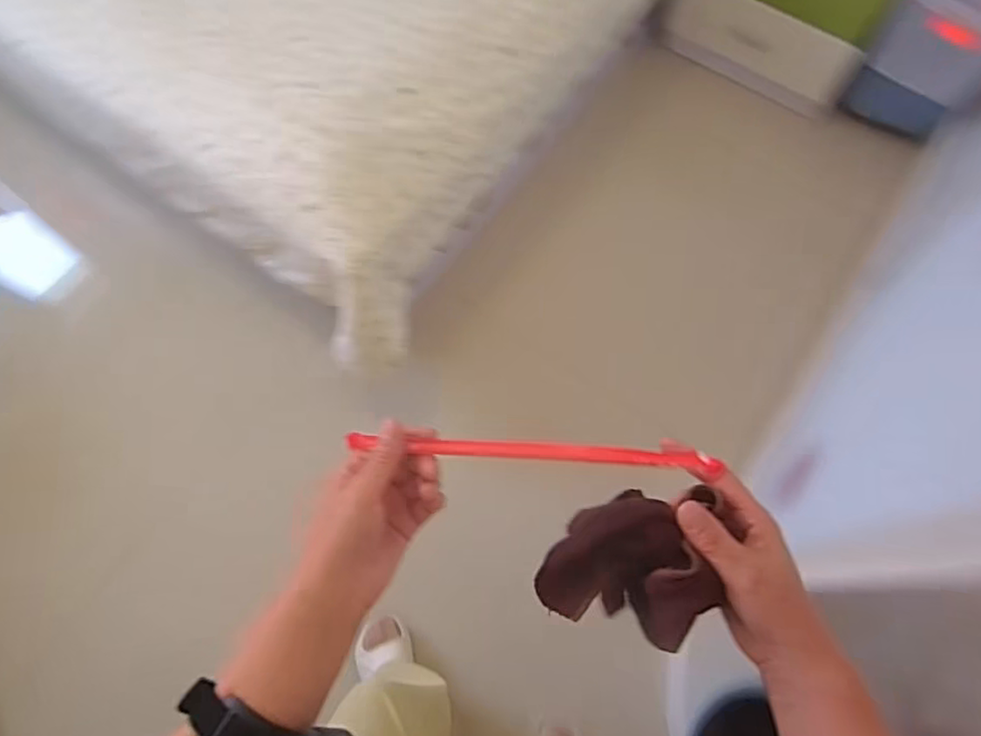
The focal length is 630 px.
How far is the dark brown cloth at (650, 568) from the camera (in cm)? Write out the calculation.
Edge pixels: (533, 583), (723, 583)
Real size ≈ 12.4 cm
Apparent size = 723 - 533 = 190 px
Distance from the camera = focal length · real size / apparent size = 630 · 12.4 / 190 = 41.1 cm
